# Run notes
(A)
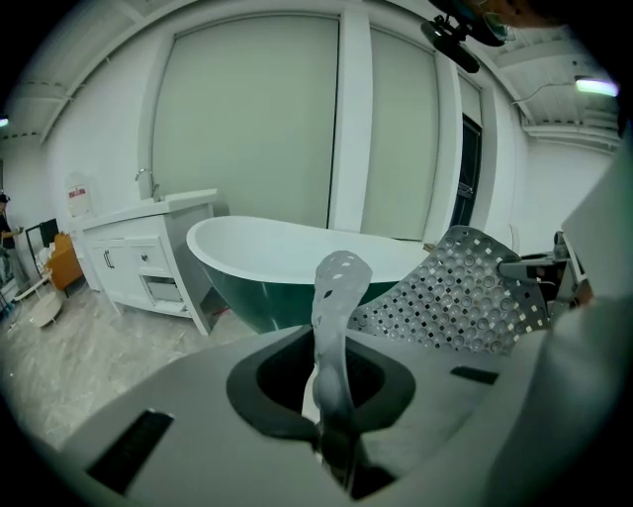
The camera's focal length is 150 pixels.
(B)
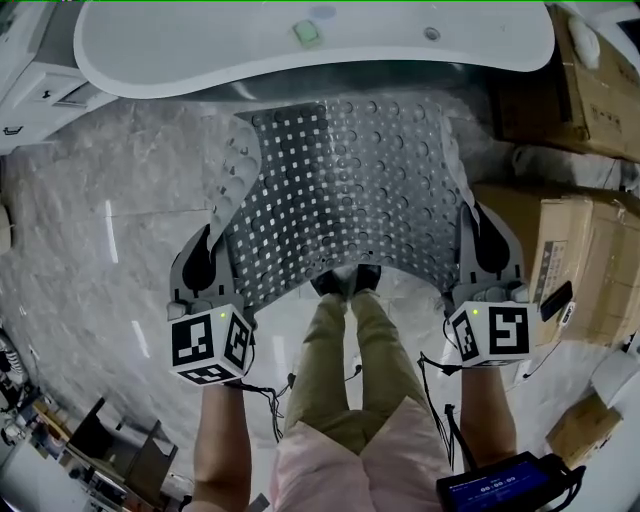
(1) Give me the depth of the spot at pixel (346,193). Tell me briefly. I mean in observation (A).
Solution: 100.9 cm from the camera.
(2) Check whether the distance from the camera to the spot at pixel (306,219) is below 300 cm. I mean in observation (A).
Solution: yes
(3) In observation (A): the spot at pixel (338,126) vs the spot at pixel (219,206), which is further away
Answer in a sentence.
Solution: The spot at pixel (219,206) is further away.
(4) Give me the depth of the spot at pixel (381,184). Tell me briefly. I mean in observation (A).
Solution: 113.1 cm from the camera.
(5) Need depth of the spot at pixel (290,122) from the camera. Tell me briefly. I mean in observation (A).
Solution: 89.2 cm from the camera.
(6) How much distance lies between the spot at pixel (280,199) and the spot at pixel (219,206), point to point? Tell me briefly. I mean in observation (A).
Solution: Just about 51.3 cm.
